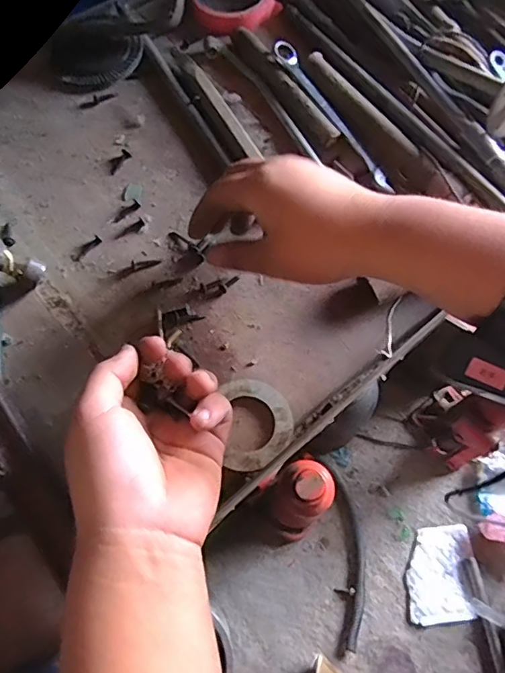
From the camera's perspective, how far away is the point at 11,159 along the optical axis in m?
0.501

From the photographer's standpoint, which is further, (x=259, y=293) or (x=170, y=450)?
(x=259, y=293)

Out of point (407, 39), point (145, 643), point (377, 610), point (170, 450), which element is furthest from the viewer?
point (377, 610)

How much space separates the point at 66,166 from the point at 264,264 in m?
0.259

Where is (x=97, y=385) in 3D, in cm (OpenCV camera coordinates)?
(-9.0, 2.9, 29.8)

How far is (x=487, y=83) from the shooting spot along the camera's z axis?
0.483 metres

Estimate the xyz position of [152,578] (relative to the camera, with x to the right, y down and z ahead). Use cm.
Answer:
(-4.8, 11.7, 24.8)

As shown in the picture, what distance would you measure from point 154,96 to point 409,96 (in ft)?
0.864

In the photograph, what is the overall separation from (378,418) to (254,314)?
387 mm

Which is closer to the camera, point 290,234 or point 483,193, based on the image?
point 290,234

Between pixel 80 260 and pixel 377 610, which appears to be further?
pixel 377 610

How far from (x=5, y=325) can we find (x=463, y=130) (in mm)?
445

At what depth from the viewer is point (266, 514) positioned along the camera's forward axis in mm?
669

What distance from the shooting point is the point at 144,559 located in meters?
0.251

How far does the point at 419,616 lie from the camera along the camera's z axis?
25.31 inches

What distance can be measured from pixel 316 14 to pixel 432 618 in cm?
73.3

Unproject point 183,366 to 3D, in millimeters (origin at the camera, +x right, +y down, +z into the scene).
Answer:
(-43, 19, 323)

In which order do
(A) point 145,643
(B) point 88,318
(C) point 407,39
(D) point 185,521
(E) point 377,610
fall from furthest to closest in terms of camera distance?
1. (E) point 377,610
2. (C) point 407,39
3. (B) point 88,318
4. (D) point 185,521
5. (A) point 145,643

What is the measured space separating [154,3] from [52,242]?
0.342 metres

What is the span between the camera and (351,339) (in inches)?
16.73

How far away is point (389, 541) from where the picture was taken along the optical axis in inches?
26.80

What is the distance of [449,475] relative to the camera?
71.3 centimetres

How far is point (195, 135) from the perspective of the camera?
510 mm
